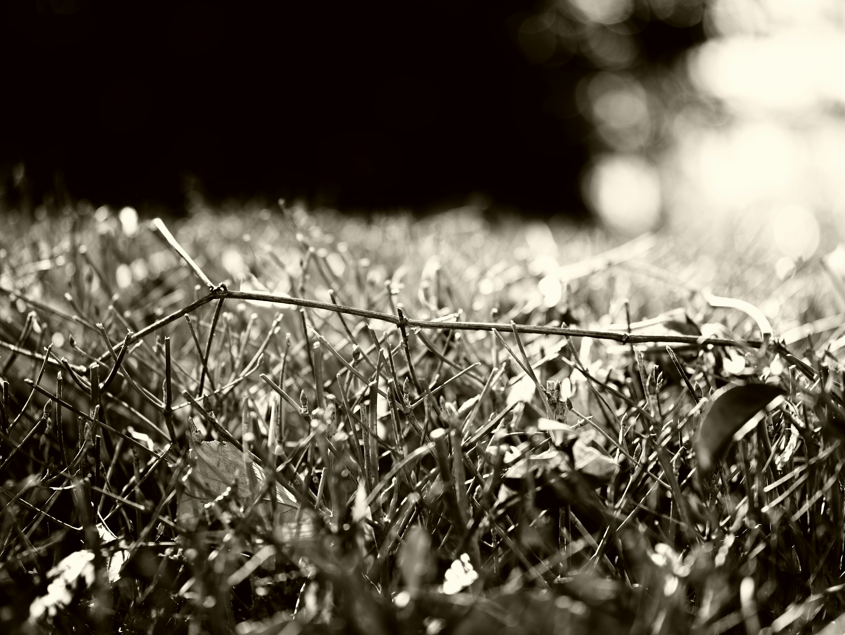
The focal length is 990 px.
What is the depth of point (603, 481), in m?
0.324
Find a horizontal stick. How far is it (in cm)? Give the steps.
Pixel: (489, 324)
Edge pixels: (206, 298), (760, 345)
Size in pixels = sqrt((760 - 206)**2 + (345 - 298)**2) = 556 px
Physical size ~ 19.6 cm
Distance = focal length * physical size / size in pixels = 990 * 19.6 / 556 = 34.9 cm
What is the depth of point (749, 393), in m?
0.309
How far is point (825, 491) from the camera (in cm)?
32.0
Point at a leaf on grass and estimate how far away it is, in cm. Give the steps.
Pixel: (223, 477)
Edge pixels: (188, 474), (297, 504)
Size in pixels = sqrt((297 - 188)**2 + (504 - 474)**2) = 113 px
Physical size ~ 3.9 cm
Distance = focal length * physical size / size in pixels = 990 * 3.9 / 113 = 34.2 cm
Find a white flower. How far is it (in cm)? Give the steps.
Pixel: (63, 583)
Edge pixels: (32, 621), (92, 551)
Size in pixels = sqrt((92 - 32)**2 + (621 - 551)**2) = 92 px
Physical size ~ 2.8 cm
Distance = focal length * physical size / size in pixels = 990 * 2.8 / 92 = 30.1 cm
